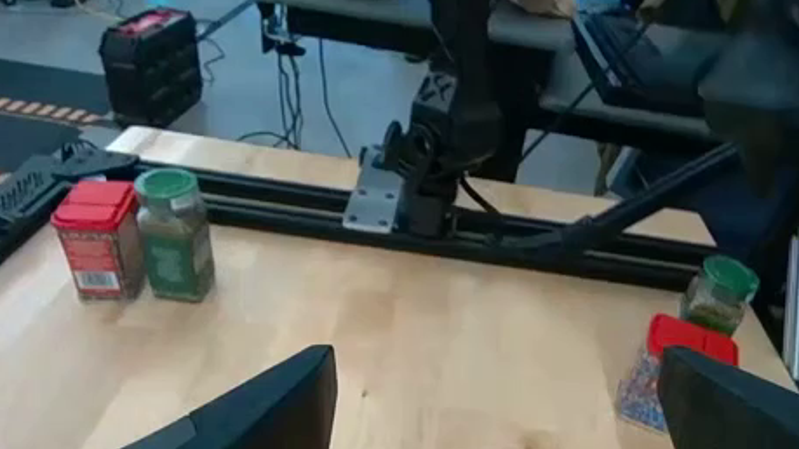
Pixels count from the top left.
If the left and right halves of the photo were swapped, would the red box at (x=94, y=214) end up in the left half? no
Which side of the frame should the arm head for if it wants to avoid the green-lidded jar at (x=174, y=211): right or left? right
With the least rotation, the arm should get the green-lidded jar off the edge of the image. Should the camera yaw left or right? right
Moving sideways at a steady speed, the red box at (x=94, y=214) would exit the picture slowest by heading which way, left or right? right
